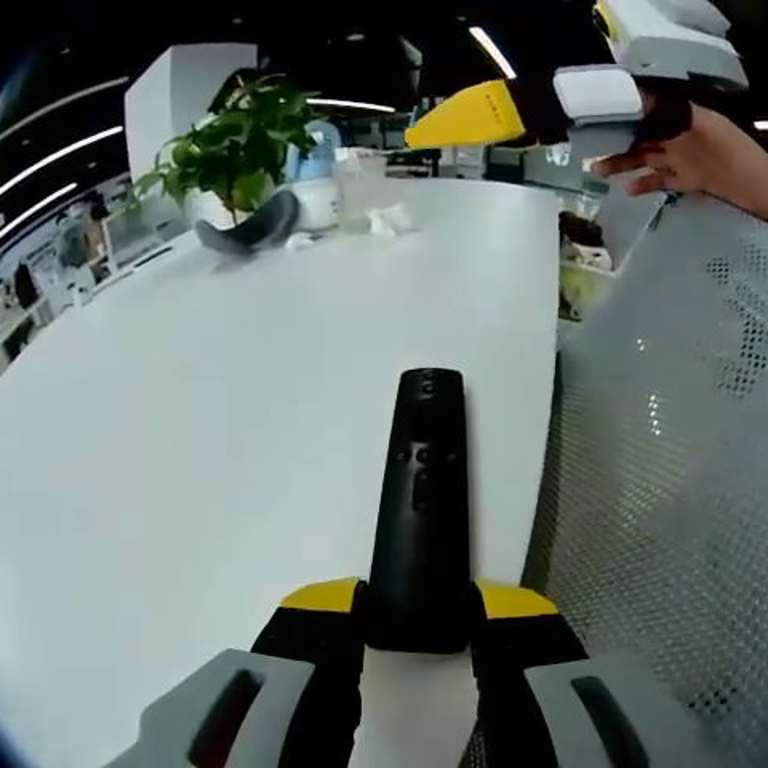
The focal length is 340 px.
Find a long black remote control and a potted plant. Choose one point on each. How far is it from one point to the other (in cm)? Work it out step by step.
Long black remote control: at (416, 592), depth ≈ 9.9 cm
Potted plant: at (232, 156), depth ≈ 36.2 cm
Offset in the image plane ≈ 56.1 cm
Depth offset = 36.2 - 9.9 = 26.3 cm
Total distance = √(offset in the image plane² + depth offset²) = √(56.1² + 26.3²) = 62.0 cm
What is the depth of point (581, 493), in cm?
16.1
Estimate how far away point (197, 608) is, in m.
0.107
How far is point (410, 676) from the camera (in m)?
0.096
